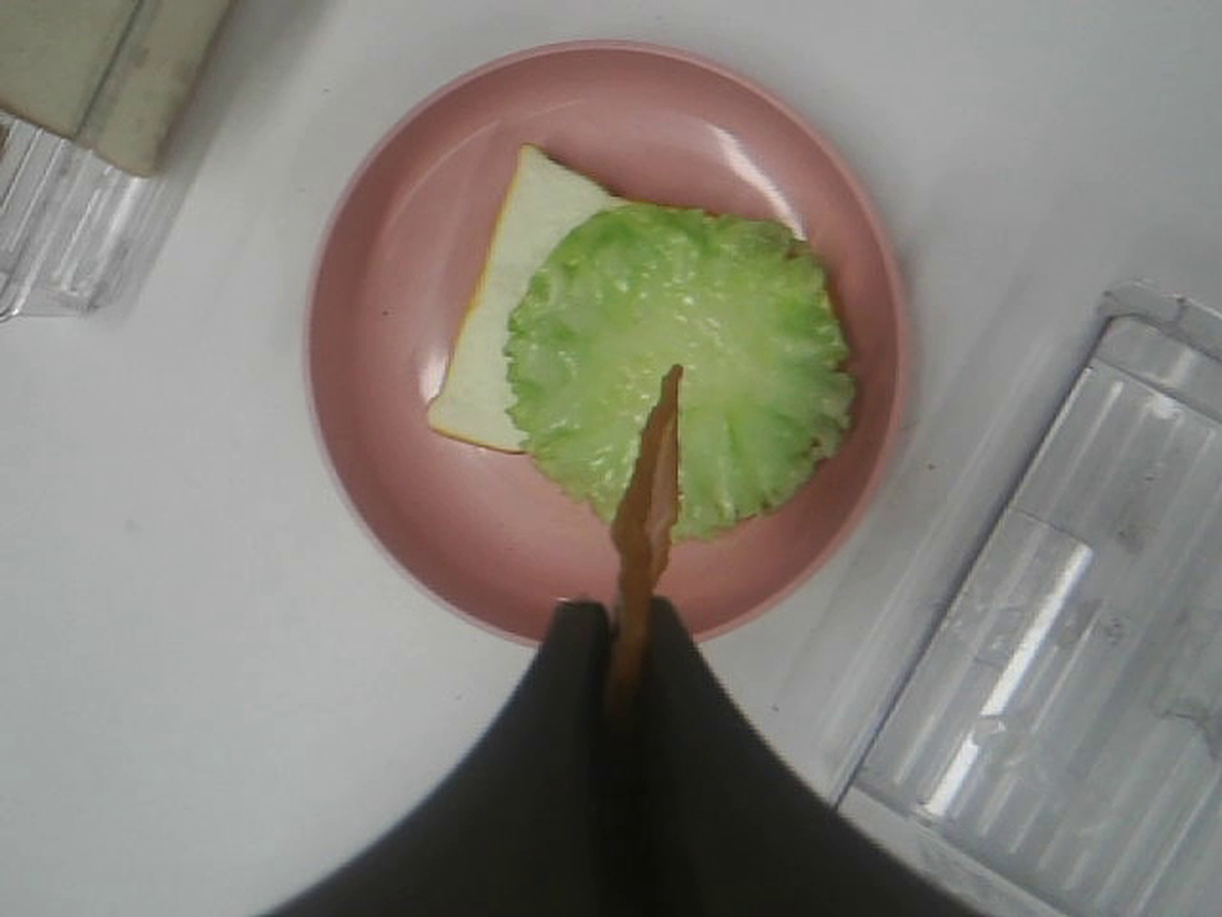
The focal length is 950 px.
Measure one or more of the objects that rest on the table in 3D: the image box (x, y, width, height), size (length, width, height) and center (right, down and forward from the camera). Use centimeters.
pink plate: [309, 42, 596, 598]; [20.0, 19.9, 2.8]; [-0.3, -4.1, 33.7] cm

